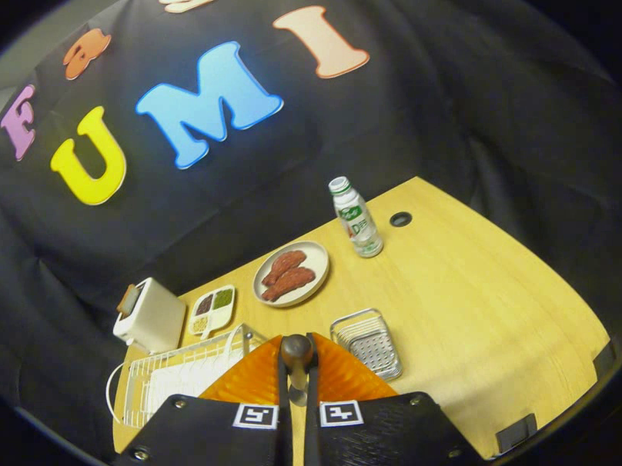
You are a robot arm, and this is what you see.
Which is closest to the camera between the surface at 238,295 and the surface at 285,291?
surface at 285,291
I'm trying to figure out if the surface at 229,73 or the surface at 354,304 is closer to the camera. Which?
surface at 354,304
need distance the surface at 285,291 to the surface at 238,295
Report lengths in cm. Roughly is fine. Number only.
17
How far away does the surface at 293,117 sit from the point where this was shot (cm)? Roughly is fine. Number only.
60
At what distance from the camera does the surface at 150,377 appear (cm)? Roughly is fine. Number only.
44
What's the spatial distance between the surface at 273,64 and the surface at 229,73 (cm)? Roughly is fine. Number only.
12
